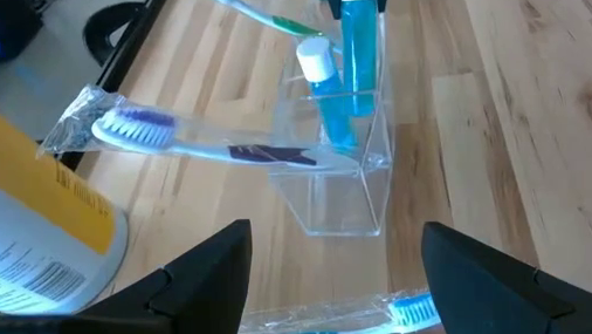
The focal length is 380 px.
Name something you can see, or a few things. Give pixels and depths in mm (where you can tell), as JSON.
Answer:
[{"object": "wrapped purple-bristle toothbrush", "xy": [151, 135], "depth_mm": 172}, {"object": "clear holder", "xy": [339, 181]}]

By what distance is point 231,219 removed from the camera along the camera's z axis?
1.065ft

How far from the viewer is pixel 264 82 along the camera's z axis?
42.1 cm

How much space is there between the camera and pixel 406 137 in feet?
1.037

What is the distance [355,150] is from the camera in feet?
0.822

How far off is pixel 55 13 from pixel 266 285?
13.034ft

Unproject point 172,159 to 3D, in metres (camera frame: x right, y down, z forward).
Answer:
(-0.127, -0.007, 0.396)

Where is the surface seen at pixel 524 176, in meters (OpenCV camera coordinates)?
(0.163, 0.007, 0.262)

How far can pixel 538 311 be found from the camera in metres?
0.058

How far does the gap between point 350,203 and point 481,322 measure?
0.221 meters

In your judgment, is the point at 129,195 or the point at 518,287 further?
the point at 129,195

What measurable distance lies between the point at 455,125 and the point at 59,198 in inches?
12.01

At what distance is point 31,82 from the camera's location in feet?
8.865

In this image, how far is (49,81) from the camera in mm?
2610

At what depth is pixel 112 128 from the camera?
164 millimetres

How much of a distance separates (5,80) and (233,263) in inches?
140.20

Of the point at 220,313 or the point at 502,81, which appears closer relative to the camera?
the point at 220,313

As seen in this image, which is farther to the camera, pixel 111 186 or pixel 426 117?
pixel 111 186
